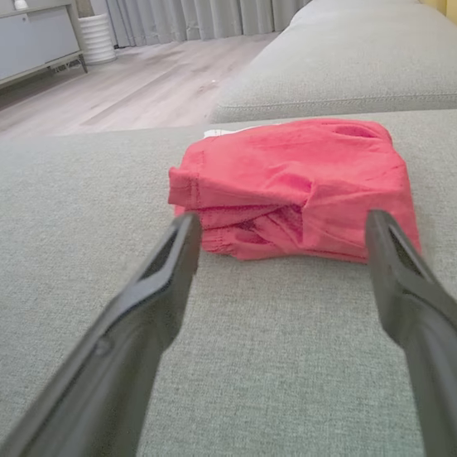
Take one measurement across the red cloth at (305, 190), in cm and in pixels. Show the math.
Real size ~ 14.4 cm
Endpoints: (170, 190), (410, 190)
Size in pixels = 410 - 170 = 240 px
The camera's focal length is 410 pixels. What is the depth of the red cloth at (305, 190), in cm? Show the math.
Depth = focal length * real size / size in pixels = 410 * 14.4 / 240 = 24.6 cm
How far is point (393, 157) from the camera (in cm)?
27.0
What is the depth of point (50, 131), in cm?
190.4
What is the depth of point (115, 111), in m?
2.06
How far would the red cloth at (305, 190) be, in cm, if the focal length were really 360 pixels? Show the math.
Depth = focal length * real size / size in pixels = 360 * 14.4 / 240 = 21.6 cm
